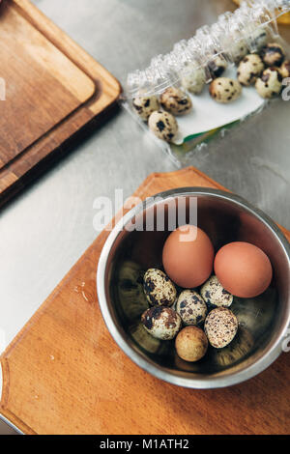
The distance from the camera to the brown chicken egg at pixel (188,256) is 48.7 cm.
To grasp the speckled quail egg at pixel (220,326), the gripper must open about 2.7 cm.
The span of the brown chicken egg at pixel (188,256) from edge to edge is 4.2 cm.
